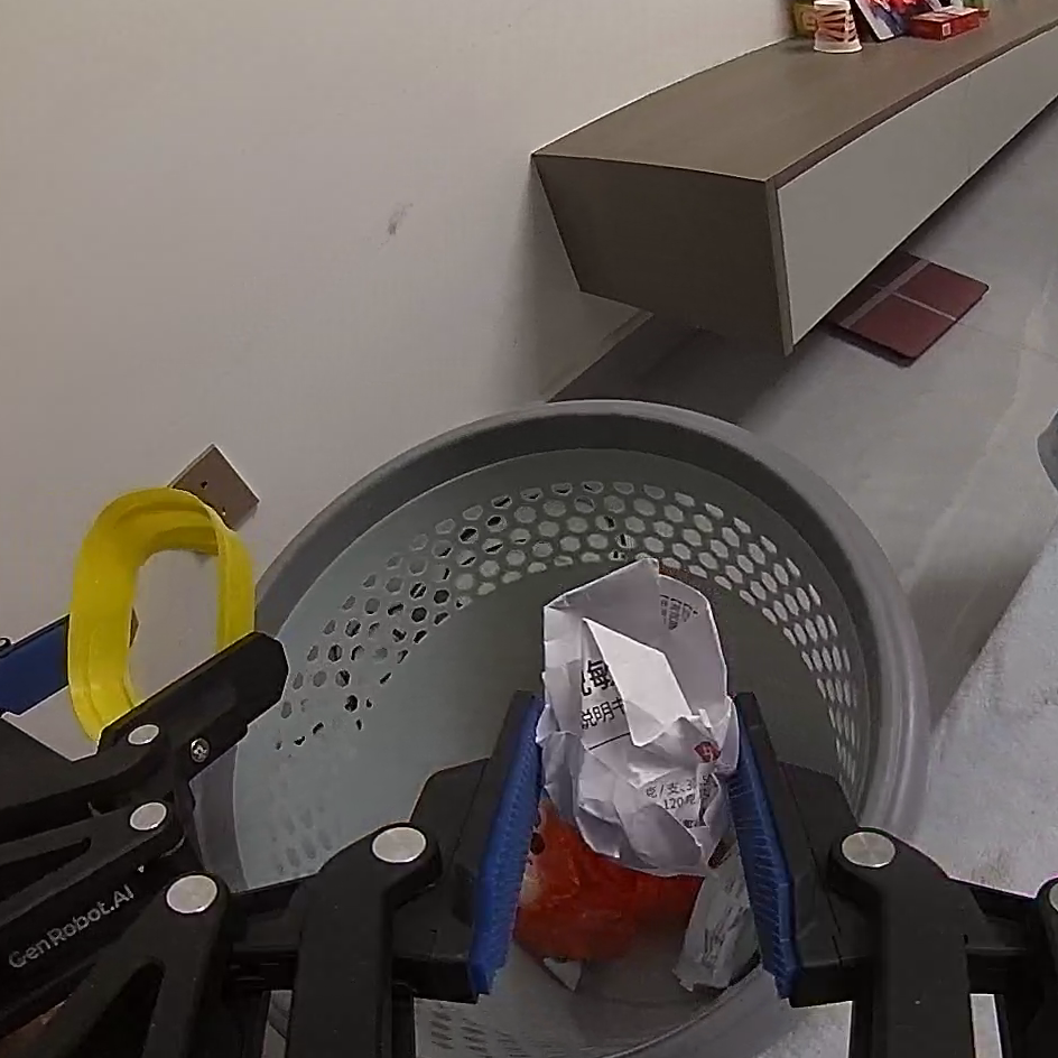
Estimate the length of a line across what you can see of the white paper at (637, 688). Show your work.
Physical size ~ 5.2 cm
Opposite edges: (637, 560), (637, 869)
Size in the image = 869 - 560 = 309 px
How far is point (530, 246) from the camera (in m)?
0.754
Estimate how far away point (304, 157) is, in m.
0.513
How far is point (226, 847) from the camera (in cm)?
20.3
